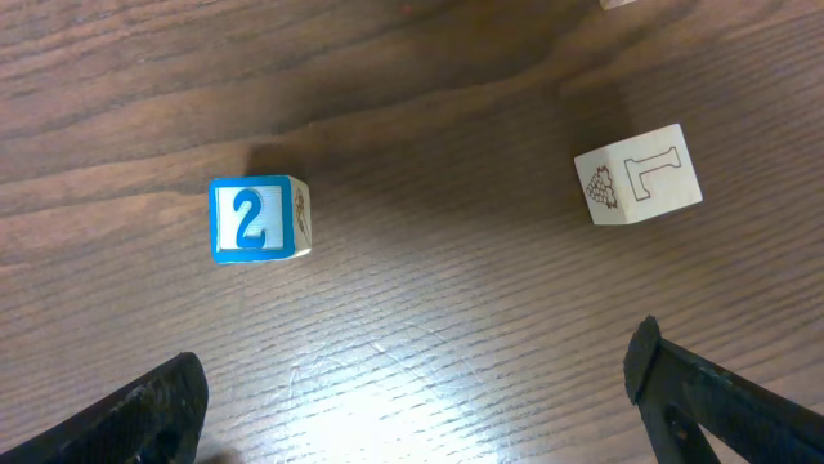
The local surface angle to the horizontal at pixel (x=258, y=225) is 1 deg.
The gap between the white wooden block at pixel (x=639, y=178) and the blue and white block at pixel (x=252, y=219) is 11.1 centimeters.
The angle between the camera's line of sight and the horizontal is 88 deg.
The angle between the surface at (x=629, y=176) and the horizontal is 3 deg.
